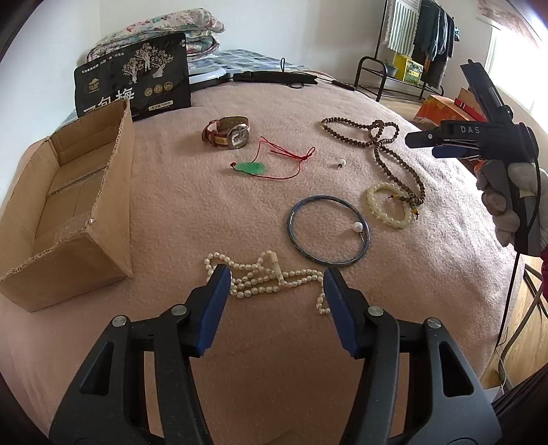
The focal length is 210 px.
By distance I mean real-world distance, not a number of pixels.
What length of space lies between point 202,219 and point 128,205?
7.7 centimetres

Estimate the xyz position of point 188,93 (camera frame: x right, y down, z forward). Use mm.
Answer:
(-157, -224, 315)

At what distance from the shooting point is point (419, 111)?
1.24 metres

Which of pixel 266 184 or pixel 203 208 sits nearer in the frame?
pixel 203 208

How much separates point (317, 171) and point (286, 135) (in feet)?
0.26

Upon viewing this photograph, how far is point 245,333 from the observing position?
0.12 metres

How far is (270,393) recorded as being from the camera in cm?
9.1

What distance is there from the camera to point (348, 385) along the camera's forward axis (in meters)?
0.09

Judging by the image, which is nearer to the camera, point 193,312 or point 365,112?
point 193,312

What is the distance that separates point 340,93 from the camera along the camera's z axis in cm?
43.9

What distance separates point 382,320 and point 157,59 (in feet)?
1.47

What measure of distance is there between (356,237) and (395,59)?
2323 mm

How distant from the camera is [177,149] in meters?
0.23

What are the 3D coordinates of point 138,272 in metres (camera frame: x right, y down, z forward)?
(-0.102, 0.042, 0.131)

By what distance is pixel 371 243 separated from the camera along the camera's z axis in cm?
16.5

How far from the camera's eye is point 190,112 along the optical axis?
31.1 centimetres

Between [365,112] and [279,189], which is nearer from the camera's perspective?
[279,189]
